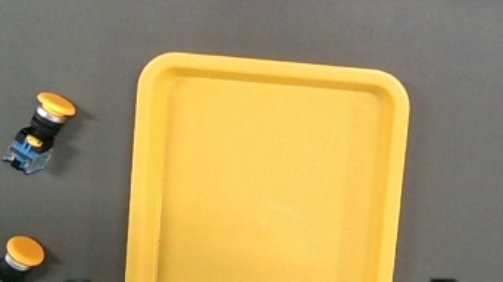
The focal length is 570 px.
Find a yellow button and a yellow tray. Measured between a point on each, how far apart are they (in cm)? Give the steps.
Yellow button: at (53, 103), depth ≈ 56.5 cm
Yellow tray: at (269, 163), depth ≈ 58.6 cm
Offset across the image ≈ 22.4 cm
Depth offset = 58.6 − 56.5 = 2.1 cm
Straight-line distance = √(offset across the image² + depth offset²) = √(22.4² + 2.1²) = 22.5 cm
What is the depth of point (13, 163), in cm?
56.6
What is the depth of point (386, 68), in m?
0.580
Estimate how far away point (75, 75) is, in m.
0.592
